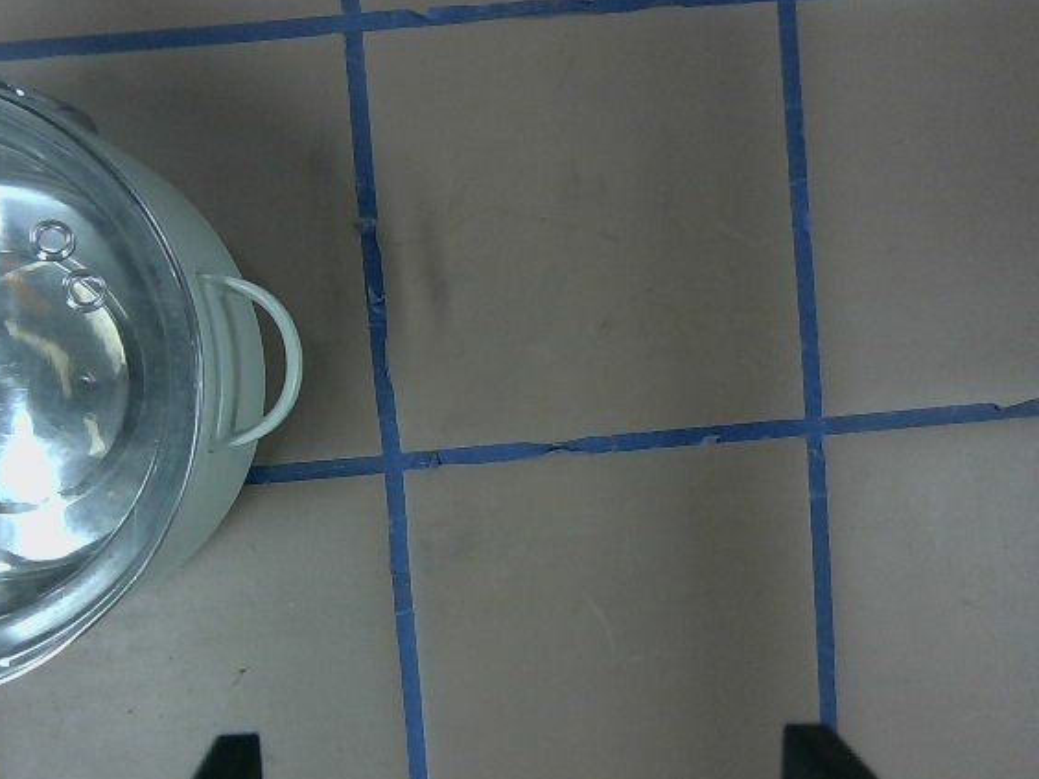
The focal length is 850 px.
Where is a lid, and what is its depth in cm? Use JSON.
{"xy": [30, 350], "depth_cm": 40.3}
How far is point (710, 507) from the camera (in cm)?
47.8
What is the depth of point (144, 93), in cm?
45.4
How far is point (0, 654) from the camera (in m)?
0.345
